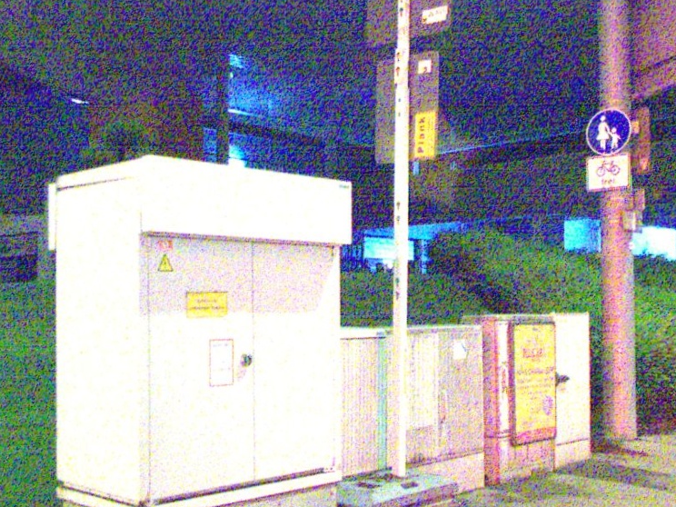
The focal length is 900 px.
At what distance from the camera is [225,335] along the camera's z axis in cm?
414

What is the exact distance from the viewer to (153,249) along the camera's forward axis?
3865 mm

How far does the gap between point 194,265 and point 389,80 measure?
6.77 ft

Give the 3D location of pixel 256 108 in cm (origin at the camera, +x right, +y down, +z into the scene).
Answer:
(-447, -753, 4882)

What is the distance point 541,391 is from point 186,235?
391cm

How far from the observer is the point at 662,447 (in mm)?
8094

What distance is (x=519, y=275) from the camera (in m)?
13.0

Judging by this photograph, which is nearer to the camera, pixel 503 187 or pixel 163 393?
pixel 163 393

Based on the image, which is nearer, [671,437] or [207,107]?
[671,437]

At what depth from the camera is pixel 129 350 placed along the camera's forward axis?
3.86 meters

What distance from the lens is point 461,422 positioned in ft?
20.4

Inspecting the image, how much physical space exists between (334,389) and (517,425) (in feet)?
6.64

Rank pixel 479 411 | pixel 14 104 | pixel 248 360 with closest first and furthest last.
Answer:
pixel 248 360
pixel 479 411
pixel 14 104

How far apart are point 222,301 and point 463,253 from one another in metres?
12.9

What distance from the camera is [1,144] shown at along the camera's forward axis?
5046 centimetres

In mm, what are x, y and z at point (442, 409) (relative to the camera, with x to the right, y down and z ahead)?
(680, 1000, 6069)

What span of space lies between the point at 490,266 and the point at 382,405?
9.65 m

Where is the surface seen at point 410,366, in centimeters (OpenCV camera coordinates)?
(45, 70, 584)

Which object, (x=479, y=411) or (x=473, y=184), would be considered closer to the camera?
(x=479, y=411)

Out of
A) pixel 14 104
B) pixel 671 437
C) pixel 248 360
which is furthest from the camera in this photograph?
pixel 14 104

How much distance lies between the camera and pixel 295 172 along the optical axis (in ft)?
14.6

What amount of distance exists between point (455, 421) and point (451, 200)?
44283 millimetres

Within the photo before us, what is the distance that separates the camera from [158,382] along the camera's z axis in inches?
151
